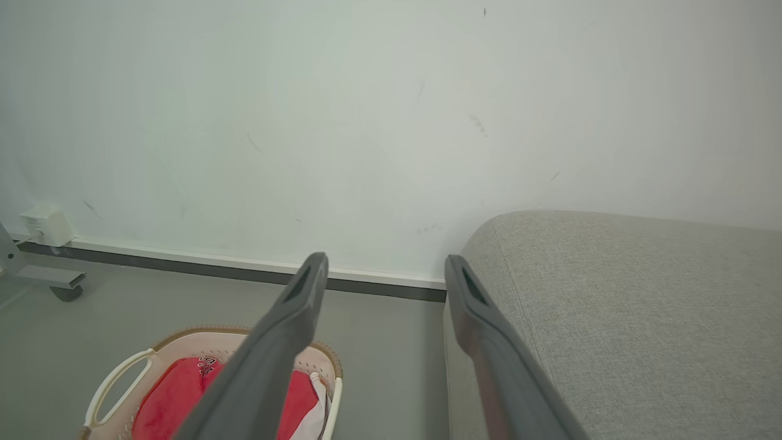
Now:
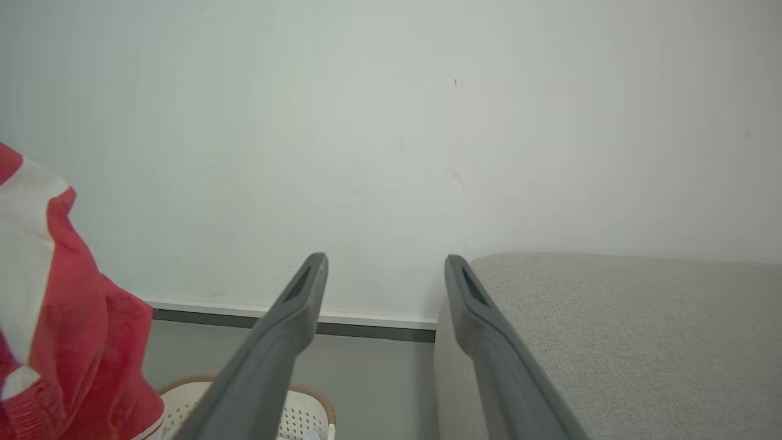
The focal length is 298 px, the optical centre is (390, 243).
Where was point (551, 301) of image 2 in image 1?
[581, 262]
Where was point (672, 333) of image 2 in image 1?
[717, 301]
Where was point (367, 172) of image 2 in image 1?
[381, 117]
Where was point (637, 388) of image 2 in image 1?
[677, 359]
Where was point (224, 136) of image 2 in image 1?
[225, 74]
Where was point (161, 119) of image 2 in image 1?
[157, 54]
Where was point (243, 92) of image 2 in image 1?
[244, 21]
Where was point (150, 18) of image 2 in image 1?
out of view
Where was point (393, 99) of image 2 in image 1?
[413, 30]
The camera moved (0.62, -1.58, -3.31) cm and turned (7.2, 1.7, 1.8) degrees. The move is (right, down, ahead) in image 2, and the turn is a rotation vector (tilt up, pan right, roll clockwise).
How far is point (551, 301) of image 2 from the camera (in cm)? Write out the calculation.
In image 1: (581, 262)
Lens distortion: small
Corrected for the turn = (581, 262) rotated by (-7.2, -1.7, -1.8) degrees = (573, 293)
Parallax in x = 573 − 551 = 22 px
Pixels from centre = 573 − 390 = 183 px
Depth = (focal length × move right − pixels from centre × move ahead) ÷ parallax = (298 × 0.62 − 183 × (-3.31)) ÷ 22 = (184.76 − (-605.73)) ÷ 22 = 790.49 ÷ 22 = 35.9 cm
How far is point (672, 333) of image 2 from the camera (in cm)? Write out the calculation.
In image 1: (717, 301)
Lens distortion: too large to triangulate
Estimated depth ≈ 29.3 cm
